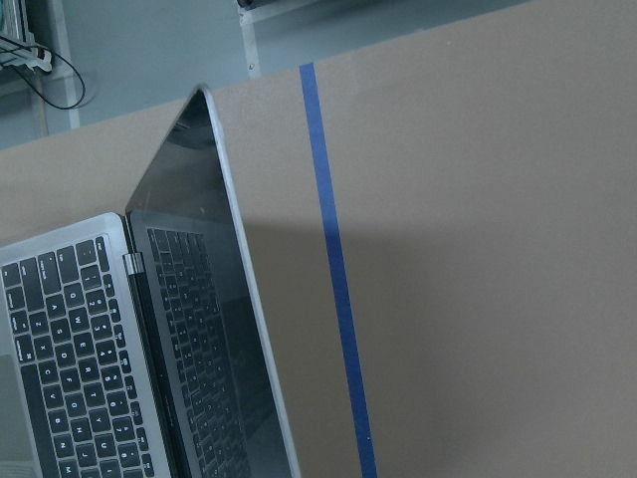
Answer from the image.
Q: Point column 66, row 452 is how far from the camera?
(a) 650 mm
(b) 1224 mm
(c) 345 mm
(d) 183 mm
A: c
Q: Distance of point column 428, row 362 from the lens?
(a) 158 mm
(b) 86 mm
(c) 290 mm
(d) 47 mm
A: c
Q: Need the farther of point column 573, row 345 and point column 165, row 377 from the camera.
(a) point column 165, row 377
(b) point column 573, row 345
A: a
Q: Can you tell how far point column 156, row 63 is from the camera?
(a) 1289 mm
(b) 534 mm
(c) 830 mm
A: a
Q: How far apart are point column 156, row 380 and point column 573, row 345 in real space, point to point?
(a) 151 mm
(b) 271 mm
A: b
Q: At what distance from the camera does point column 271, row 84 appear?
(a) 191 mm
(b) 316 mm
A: b
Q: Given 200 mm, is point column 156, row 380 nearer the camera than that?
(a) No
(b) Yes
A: a
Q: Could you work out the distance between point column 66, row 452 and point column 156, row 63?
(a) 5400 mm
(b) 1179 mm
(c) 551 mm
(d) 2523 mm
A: b
